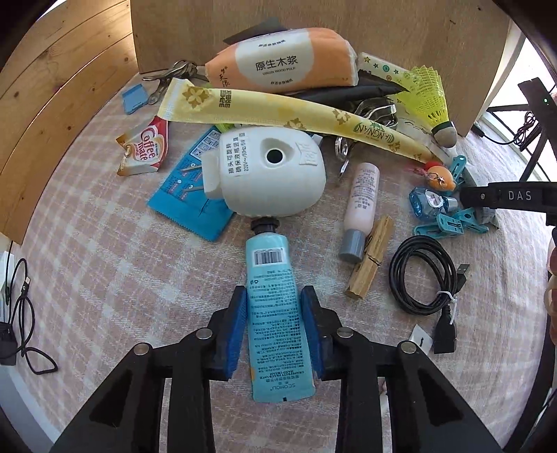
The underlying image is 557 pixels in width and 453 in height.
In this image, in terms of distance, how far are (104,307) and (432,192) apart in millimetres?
271

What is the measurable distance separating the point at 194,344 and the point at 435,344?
0.500ft

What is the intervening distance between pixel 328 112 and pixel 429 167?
4.52 inches

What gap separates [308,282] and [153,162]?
160 mm

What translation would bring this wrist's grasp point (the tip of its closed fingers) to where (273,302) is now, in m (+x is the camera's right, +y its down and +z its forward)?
(-0.001, 0.000, -0.021)

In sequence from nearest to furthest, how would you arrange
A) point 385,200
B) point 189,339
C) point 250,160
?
point 189,339 < point 250,160 < point 385,200

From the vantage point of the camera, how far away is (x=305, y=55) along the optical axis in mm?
107

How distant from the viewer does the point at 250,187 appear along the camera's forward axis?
0.321ft

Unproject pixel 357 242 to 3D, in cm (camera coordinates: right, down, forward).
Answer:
(4.9, 0.4, 12.2)

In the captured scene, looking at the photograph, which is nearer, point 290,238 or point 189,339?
point 189,339

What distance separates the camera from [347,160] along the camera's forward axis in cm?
13.8

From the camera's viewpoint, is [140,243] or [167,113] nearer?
[167,113]

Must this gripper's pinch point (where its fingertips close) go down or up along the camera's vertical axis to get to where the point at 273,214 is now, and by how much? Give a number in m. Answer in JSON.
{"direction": "up", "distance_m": 0.046}

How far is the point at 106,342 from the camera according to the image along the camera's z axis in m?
0.109

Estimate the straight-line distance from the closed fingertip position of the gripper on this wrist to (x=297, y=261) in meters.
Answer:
0.024

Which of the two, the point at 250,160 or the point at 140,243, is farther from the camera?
the point at 140,243

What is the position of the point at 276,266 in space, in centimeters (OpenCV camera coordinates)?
(0.1, 1.6, 11.6)

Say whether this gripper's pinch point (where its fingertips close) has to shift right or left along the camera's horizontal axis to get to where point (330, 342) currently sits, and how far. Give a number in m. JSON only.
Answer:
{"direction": "right", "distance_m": 0.022}

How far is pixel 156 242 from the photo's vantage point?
0.449ft

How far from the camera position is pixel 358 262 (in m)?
0.124

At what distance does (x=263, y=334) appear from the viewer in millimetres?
103

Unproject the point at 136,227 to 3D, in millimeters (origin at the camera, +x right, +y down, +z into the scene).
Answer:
(-107, -7, 141)

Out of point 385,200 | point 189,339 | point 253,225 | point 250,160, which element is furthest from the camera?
point 385,200

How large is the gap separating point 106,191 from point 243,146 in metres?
0.157

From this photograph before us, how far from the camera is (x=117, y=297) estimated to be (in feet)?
0.399

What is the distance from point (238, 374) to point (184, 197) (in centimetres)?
12.5

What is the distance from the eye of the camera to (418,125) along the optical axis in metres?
0.151
